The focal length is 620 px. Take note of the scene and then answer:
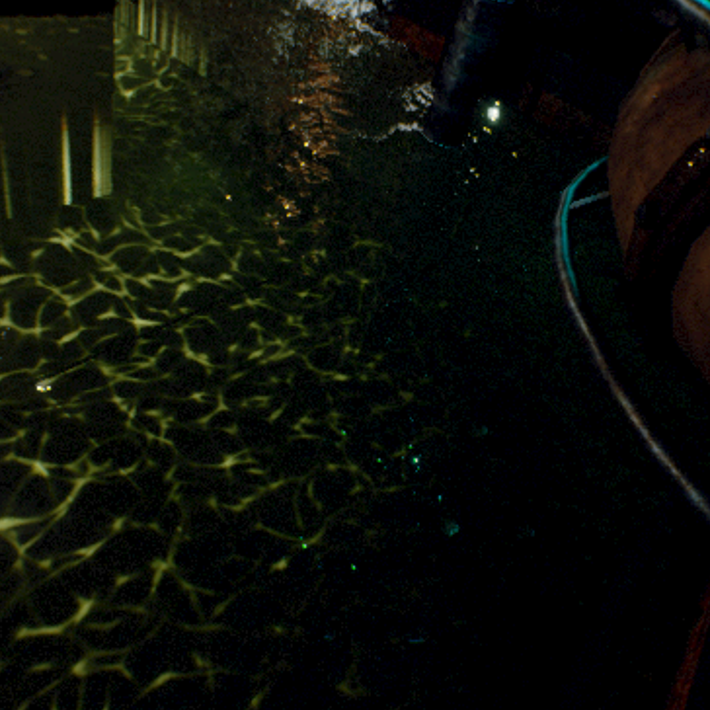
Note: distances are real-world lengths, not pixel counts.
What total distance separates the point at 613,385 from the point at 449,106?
22.9 feet

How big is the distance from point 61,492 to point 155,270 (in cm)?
413

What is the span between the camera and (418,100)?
38.5ft

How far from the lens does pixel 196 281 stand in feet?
36.6

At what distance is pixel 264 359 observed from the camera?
34.9 feet

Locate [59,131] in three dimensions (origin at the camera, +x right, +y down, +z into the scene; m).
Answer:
(-4.31, -3.38, 9.66)

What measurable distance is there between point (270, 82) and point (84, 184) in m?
5.49

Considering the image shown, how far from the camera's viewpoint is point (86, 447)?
8.65 metres

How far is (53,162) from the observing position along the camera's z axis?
9.93 metres

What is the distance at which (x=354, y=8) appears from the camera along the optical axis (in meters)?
12.0

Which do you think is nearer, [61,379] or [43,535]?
[43,535]

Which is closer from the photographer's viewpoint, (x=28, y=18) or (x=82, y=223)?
(x=28, y=18)

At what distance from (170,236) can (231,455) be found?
4.43 meters

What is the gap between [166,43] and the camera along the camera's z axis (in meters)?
15.8

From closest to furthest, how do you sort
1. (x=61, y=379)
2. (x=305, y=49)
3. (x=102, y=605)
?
(x=102, y=605), (x=61, y=379), (x=305, y=49)

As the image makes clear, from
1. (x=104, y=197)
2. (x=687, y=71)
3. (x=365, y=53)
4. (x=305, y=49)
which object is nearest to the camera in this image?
(x=687, y=71)

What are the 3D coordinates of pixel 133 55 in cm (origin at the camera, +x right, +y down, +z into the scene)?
(-555, -772, 1615)

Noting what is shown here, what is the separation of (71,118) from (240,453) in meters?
5.58

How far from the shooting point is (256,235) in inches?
497

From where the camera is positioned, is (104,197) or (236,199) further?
(236,199)

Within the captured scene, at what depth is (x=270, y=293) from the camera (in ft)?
38.1

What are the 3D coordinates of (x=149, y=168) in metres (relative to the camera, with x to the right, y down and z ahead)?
(-4.20, -3.96, 13.38)

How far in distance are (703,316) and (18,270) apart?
400 inches
